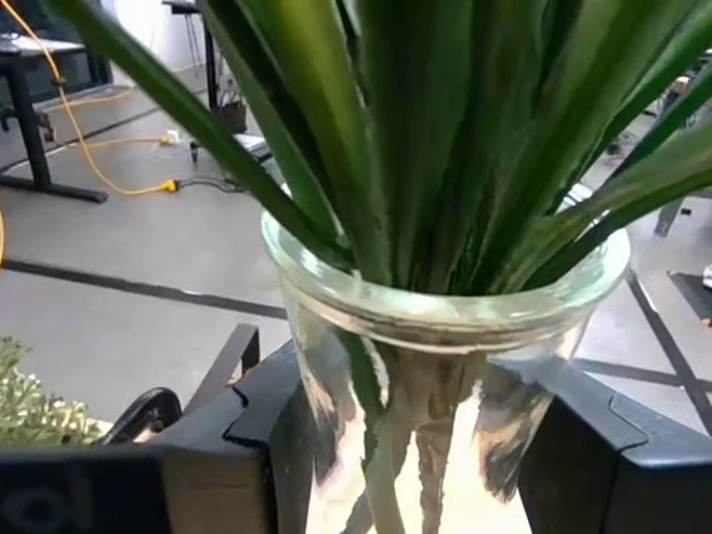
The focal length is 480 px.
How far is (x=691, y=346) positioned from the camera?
1951mm

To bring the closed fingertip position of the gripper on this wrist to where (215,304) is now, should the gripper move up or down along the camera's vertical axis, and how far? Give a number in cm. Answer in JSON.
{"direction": "down", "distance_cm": 13.6}

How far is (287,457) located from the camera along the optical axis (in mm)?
75

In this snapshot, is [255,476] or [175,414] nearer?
[255,476]

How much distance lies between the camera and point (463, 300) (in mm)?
59

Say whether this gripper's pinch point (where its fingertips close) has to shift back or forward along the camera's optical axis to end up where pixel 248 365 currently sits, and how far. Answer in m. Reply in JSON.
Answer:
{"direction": "forward", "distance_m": 0.149}

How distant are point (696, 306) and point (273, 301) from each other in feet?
6.45

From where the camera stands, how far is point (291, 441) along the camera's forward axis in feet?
0.25

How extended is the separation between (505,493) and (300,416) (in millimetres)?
38

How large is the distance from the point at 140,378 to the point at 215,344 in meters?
0.28

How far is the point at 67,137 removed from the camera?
3.49 meters

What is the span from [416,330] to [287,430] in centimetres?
2.9

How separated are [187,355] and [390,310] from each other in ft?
5.92

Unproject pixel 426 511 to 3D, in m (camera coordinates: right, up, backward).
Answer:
(0.012, -0.040, -0.078)

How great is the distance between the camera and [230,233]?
2520 millimetres

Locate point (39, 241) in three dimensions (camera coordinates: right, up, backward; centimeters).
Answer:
(-148.4, 12.2, -228.5)

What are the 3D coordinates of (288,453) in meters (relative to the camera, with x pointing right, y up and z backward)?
(-0.011, -0.029, -0.076)

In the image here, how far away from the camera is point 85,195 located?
2686 mm

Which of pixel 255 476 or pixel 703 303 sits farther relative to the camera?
pixel 703 303

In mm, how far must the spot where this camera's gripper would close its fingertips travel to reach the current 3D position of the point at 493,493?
36

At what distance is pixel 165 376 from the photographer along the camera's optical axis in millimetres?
1626

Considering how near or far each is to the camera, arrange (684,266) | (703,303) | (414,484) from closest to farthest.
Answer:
(414,484) → (703,303) → (684,266)

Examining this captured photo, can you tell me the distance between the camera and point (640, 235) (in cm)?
284.4

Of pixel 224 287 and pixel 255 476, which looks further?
pixel 224 287

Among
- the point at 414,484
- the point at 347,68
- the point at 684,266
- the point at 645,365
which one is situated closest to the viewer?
the point at 347,68

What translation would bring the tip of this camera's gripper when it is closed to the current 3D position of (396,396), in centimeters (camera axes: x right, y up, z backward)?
(-0.8, 0.2, 4.3)

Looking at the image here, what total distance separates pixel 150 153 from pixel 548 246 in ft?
12.23
